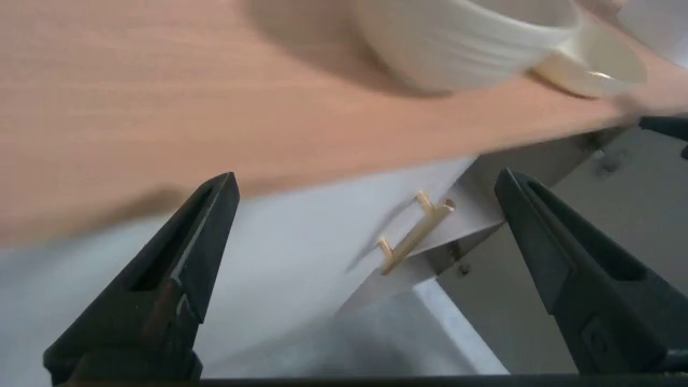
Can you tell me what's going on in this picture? A gripper's two dark fingers are in front of a white cabinet with a handle on its front and a partly open compartment, below a wood-coloured counter holding some pale dishes.
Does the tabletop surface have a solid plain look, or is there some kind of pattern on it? It has a faint, streaky wood-like grain.
Seen from the camera, which is farther off, pixel (177, 133) or the point at (462, 43)? The point at (462, 43).
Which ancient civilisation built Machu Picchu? Machu Picchu was built by the Inca in the 15th century.
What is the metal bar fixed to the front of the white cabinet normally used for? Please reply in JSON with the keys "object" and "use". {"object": "cabinet handle", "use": "pulling a door or drawer open and pushing it closed"}
